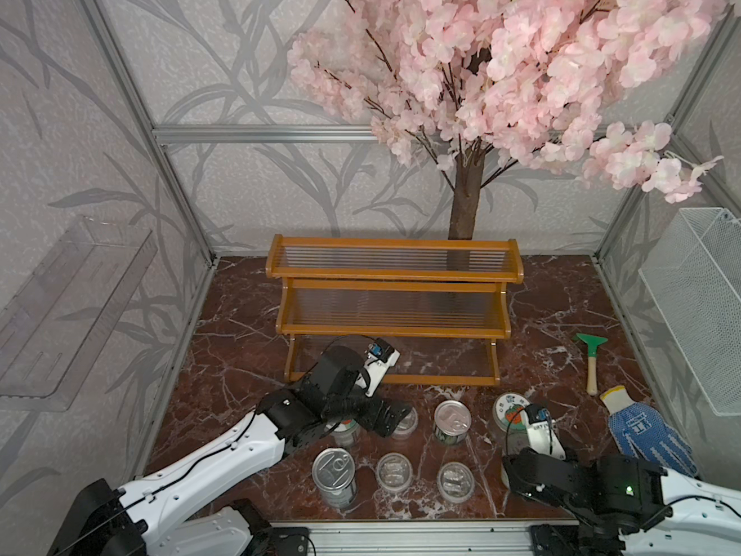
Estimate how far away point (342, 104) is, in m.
0.751
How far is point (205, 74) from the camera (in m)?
0.874
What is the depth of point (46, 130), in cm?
69.7
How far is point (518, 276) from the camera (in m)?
0.783
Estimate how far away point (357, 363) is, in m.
0.623
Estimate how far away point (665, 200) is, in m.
0.469
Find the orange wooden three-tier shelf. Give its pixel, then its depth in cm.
(440, 303), 113.0 cm
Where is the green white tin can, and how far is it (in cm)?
(334, 470), 73.5 cm
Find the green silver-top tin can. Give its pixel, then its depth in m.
(452, 418), 0.854 m
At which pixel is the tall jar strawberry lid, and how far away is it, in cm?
(349, 434), 82.4 cm
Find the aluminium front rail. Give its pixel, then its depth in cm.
(498, 551), 76.7 cm
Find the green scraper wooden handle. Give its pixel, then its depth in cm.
(593, 343), 99.9 cm
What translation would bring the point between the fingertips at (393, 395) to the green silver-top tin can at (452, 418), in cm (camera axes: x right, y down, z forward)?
12.2, 6.3, 6.4
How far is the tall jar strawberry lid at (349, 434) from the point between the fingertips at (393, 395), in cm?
12.6
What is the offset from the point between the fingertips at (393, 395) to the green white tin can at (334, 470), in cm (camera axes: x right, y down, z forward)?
-10.6, 11.9, -5.5
